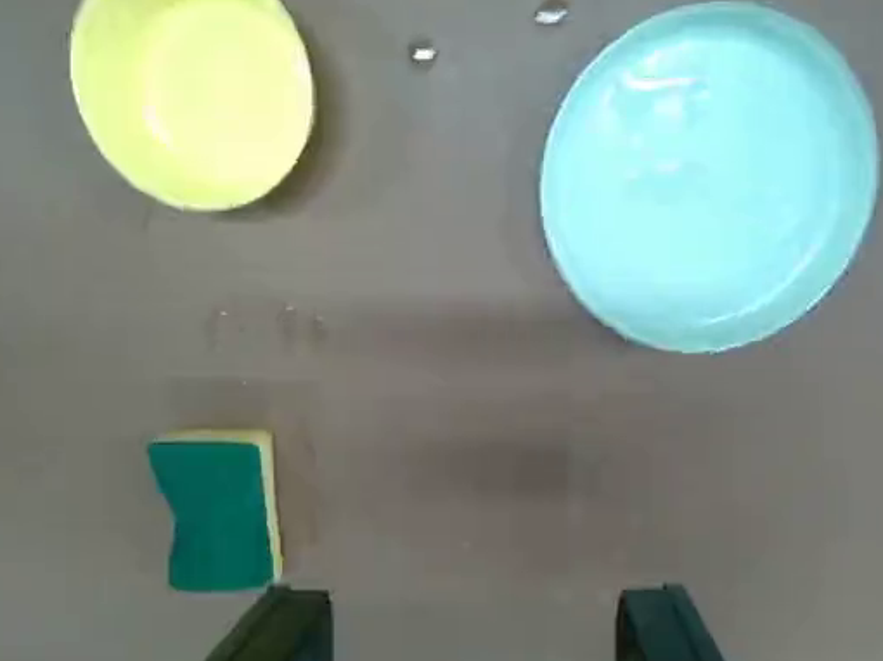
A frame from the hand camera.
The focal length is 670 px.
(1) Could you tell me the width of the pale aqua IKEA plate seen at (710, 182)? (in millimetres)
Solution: Approx. 183 mm
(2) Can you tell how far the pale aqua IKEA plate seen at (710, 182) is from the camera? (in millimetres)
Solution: Approx. 382 mm
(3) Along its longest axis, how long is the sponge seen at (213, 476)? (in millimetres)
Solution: Approx. 105 mm
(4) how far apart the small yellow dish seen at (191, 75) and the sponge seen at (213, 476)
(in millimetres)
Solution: Approx. 228 mm
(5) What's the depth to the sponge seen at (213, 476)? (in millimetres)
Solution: Approx. 405 mm
